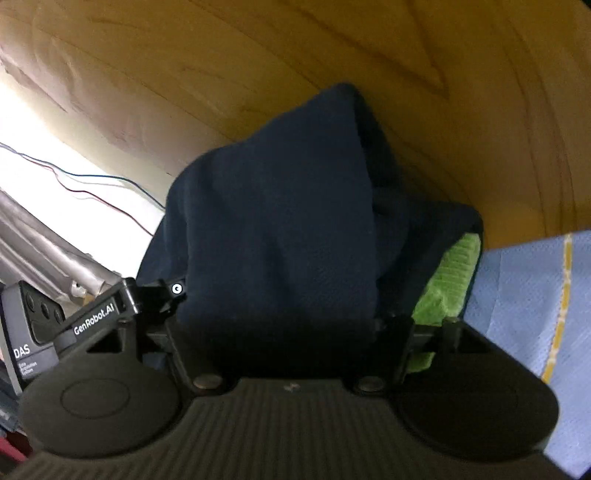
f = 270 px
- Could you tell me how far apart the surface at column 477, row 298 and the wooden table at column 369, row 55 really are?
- Best guess: 117 millimeters.
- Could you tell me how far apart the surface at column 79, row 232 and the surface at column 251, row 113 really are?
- Best guess: 438 millimeters.
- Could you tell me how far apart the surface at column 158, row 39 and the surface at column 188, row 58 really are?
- Best guess: 27 millimeters.
